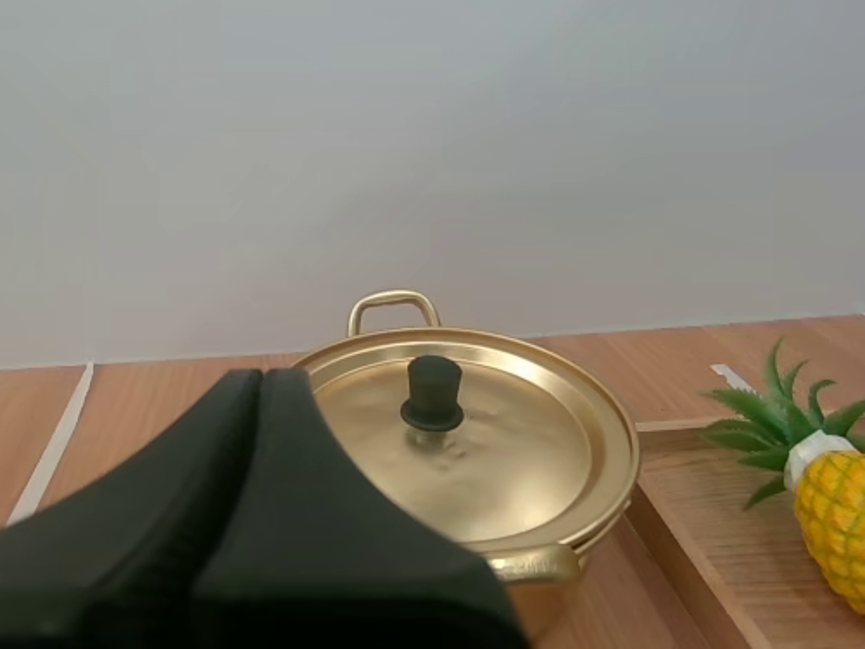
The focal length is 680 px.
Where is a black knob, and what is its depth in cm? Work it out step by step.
Pixel: (432, 409)
Edges: (432, 356), (432, 430)
Size in the image = 430 − 356 = 74 px
Actual size ≈ 3.2 cm
Distance from the camera = focal length × actual size ÷ size in the image = 680 × 3.2 ÷ 74 = 29.4 cm
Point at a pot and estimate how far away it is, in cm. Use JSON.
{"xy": [482, 432], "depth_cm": 28.7}
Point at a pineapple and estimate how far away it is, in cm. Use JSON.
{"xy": [833, 466], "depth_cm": 28.2}
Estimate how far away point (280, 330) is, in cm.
51.0
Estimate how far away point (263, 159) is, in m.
0.46
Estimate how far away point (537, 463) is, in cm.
27.1
